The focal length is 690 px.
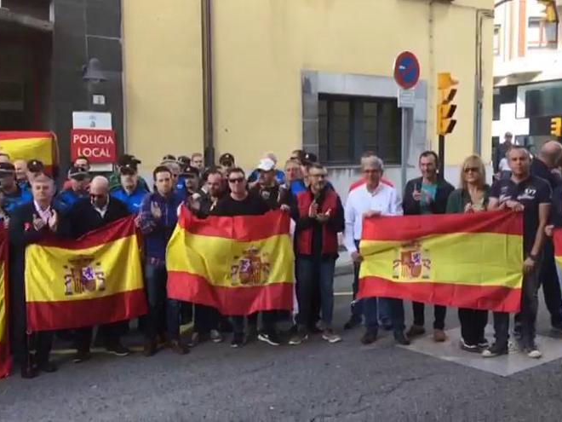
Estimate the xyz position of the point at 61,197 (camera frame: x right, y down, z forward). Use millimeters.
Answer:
(-2282, -142, 7189)

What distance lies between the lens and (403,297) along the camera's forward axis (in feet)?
21.2

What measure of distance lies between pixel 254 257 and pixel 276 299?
46cm

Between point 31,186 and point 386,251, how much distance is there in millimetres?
3515

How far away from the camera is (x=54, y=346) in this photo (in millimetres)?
6888

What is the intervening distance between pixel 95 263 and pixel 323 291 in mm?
2256

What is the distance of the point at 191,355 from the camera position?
6.38 m

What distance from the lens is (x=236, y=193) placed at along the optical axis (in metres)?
6.62

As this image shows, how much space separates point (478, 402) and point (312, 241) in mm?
2418

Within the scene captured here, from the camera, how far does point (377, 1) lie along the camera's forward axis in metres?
15.6

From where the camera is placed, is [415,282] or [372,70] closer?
[415,282]

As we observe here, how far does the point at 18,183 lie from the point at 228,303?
2.64m

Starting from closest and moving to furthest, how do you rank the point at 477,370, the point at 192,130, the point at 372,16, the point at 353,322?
the point at 477,370
the point at 353,322
the point at 192,130
the point at 372,16

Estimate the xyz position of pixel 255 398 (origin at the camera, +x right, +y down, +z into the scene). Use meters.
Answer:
(-0.20, 1.41, 5.21)

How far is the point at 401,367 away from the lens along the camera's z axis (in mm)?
5931

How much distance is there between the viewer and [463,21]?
56.4 ft

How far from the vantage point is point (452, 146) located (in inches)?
687

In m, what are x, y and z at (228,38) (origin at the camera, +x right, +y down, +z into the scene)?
(-1.01, -3.32, 13.33)

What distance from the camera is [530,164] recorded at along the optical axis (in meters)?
6.99

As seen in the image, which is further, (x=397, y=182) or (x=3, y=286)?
(x=397, y=182)

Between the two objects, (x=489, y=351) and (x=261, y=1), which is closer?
(x=489, y=351)

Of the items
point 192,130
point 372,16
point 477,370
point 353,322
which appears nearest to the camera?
point 477,370

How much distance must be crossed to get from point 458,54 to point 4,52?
10.6 m
